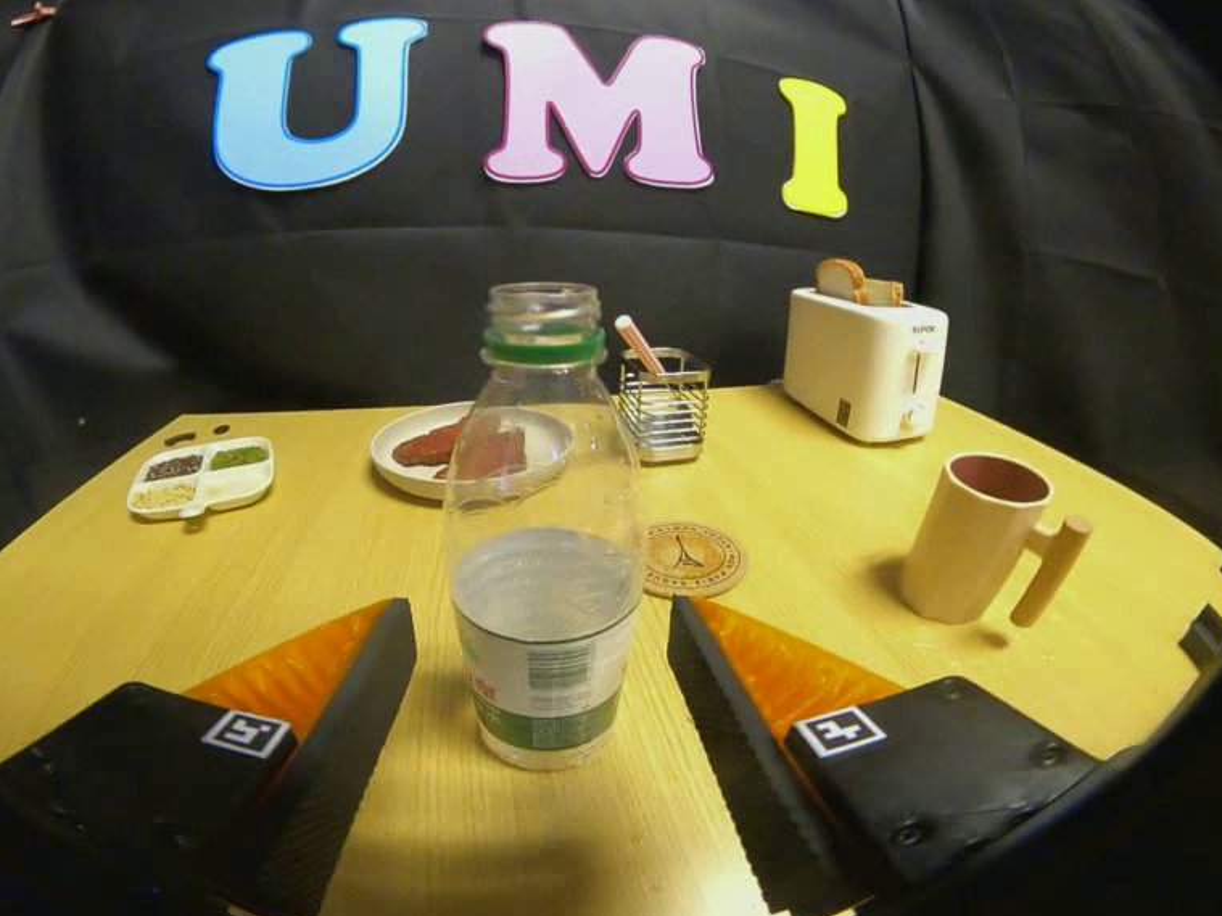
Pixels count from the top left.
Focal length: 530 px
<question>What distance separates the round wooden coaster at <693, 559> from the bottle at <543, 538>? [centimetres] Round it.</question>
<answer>~23 centimetres</answer>
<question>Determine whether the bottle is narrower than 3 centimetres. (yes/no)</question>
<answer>no</answer>
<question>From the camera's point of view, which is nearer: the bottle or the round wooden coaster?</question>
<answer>the bottle</answer>
